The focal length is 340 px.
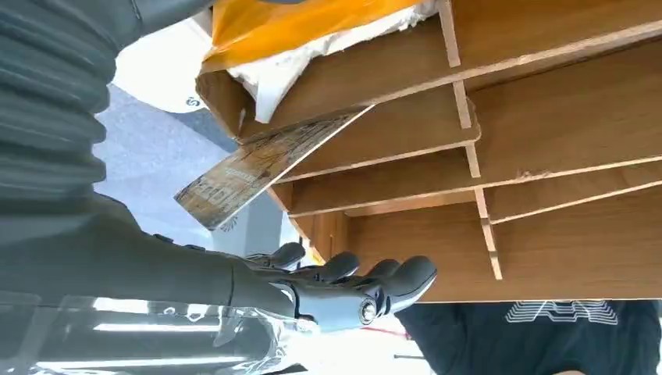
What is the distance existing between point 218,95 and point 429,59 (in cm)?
9.1

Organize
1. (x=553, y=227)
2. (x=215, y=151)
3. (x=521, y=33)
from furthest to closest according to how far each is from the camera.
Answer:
(x=215, y=151) > (x=553, y=227) > (x=521, y=33)

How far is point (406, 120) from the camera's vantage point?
145 mm

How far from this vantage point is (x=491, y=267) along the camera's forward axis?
19.7 centimetres

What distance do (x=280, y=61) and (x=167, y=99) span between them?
0.116 meters

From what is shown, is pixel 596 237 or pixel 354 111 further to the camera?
pixel 596 237

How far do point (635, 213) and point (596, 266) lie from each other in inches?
1.40

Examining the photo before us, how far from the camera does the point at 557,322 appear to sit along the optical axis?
0.679m

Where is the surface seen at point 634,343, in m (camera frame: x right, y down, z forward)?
(0.612, 0.310, 0.677)

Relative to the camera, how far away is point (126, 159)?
1.990 m

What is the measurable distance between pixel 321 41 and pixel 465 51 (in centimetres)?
5.3

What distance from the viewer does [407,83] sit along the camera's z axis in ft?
0.402

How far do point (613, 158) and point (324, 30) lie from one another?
11.6 centimetres

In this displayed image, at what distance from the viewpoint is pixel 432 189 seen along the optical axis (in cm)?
15.3

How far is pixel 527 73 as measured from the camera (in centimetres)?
15.0

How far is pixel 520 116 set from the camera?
0.146 meters

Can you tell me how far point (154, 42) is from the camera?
170mm

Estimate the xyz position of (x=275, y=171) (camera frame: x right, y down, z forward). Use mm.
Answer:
(-19, -6, 119)

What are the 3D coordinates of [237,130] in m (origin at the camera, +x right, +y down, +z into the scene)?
(-0.044, -0.028, 0.158)

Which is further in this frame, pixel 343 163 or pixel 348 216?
pixel 348 216

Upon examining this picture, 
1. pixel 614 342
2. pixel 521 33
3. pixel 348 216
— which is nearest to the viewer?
pixel 521 33

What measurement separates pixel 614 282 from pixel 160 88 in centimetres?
27.3
